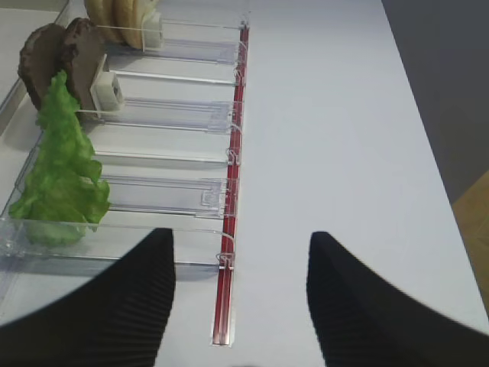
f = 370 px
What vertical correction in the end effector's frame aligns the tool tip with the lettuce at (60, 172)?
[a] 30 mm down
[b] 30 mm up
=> a
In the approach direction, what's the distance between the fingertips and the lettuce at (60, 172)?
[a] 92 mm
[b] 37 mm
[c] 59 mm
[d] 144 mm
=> d
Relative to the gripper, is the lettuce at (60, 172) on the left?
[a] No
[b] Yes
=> b
